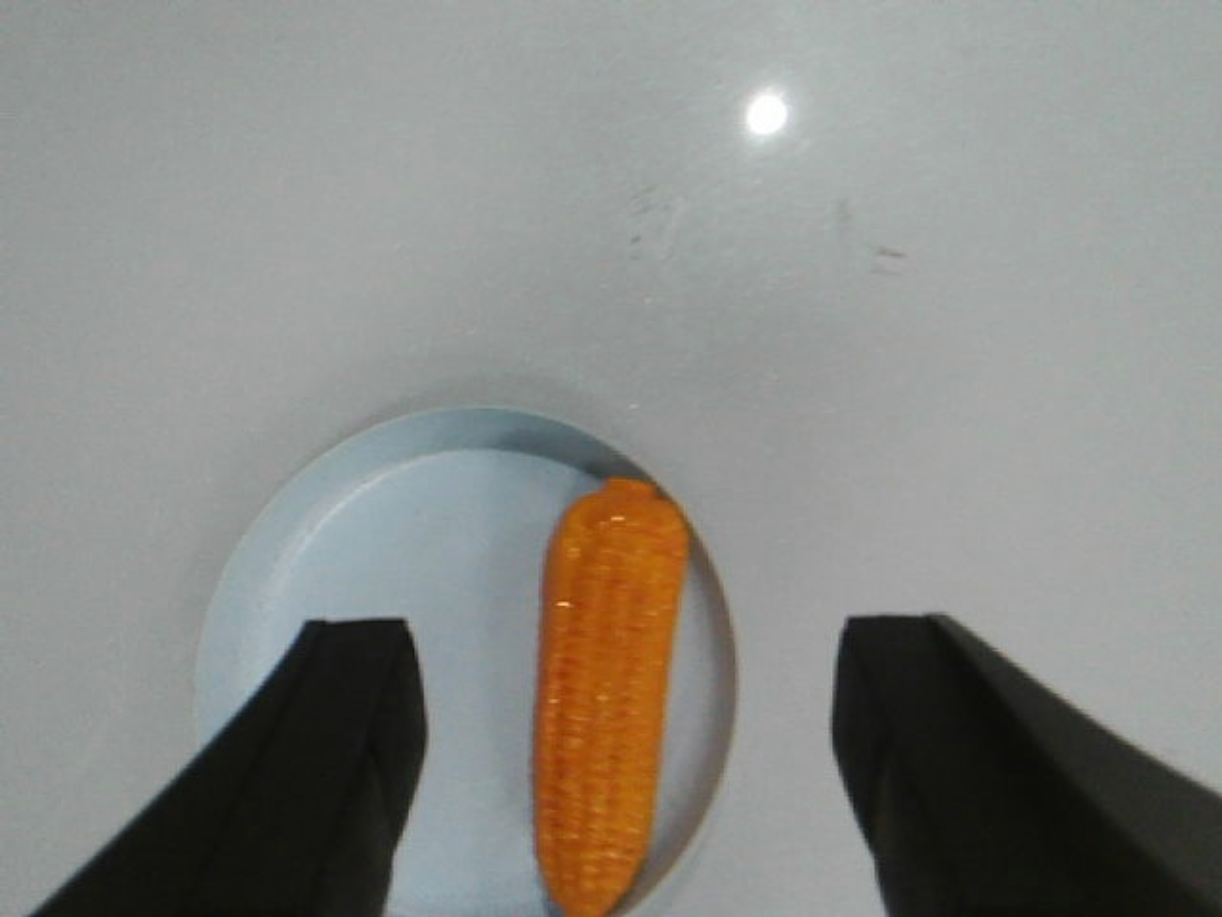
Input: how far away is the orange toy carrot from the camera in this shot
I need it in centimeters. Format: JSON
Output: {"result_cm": 28.2}
